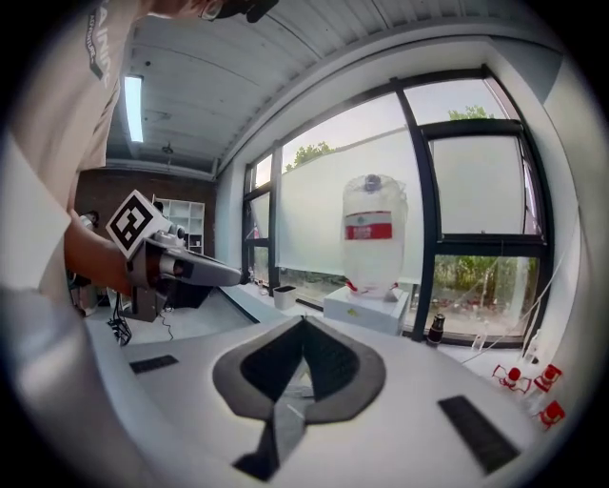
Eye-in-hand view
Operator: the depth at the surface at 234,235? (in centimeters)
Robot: Estimated at 233.1 cm.
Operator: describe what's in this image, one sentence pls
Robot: A fisheye view from a gripper shows a person's arm with a handheld device carrying a black and white marker, next to a white table in a room with large dark-framed windows.
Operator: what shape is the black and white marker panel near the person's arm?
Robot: It's a square, tilted so it looks like a diamond.
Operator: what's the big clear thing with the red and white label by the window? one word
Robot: Bottle
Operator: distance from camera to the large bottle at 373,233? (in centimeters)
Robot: The depth is 46.7 cm.
